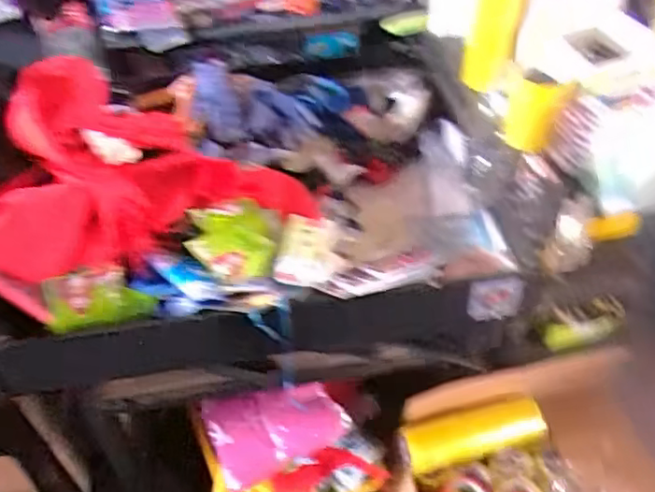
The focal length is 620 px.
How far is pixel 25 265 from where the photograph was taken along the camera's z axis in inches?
40.48

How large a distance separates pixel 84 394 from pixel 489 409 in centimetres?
84.1

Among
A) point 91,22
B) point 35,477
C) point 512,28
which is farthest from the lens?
point 91,22

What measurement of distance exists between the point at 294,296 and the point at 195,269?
17.2 cm

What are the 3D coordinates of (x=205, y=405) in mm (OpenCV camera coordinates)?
(-273, 355, 1382)

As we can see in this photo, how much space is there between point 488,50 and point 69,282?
941 millimetres

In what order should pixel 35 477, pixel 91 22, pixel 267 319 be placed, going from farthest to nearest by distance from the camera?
1. pixel 91 22
2. pixel 35 477
3. pixel 267 319

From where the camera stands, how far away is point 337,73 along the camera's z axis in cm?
169.6

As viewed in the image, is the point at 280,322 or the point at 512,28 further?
the point at 512,28

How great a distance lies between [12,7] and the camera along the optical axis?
2.303 meters

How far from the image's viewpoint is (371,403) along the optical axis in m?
1.443

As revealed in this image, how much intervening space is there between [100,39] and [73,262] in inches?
65.94

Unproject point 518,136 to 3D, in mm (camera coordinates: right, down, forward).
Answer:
(368, -212, 1198)

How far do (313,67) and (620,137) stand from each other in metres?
0.990

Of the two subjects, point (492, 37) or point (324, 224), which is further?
point (492, 37)

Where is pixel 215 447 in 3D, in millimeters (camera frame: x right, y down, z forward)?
(-247, 443, 1366)

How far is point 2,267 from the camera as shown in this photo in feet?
3.335

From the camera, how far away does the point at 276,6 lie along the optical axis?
7.898 feet

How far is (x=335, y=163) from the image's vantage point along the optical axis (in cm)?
144.3

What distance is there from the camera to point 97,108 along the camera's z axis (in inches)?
51.75

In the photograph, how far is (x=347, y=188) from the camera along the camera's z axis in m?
1.398

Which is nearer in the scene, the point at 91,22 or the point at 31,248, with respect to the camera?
the point at 31,248

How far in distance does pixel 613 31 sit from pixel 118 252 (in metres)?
1.013
